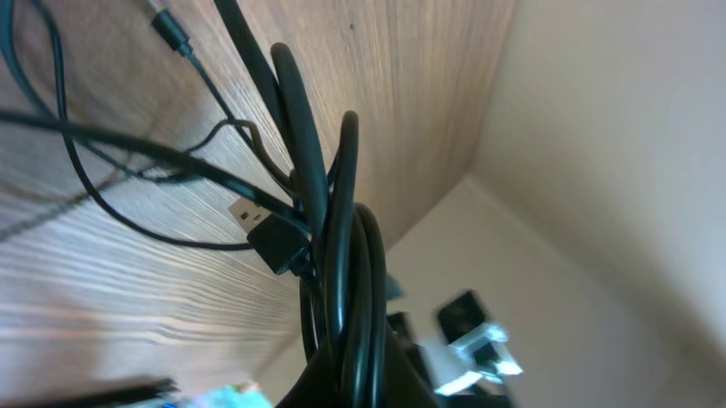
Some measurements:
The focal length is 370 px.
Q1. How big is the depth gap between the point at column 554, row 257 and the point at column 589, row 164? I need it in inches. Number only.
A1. 11.4

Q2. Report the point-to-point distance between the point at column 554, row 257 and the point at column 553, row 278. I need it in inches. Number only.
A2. 2.0

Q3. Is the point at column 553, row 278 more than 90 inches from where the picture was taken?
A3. No

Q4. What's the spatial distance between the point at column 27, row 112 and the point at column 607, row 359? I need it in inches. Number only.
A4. 41.0

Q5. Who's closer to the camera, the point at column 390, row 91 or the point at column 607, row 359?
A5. point at column 390, row 91

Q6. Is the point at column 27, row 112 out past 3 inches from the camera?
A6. Yes

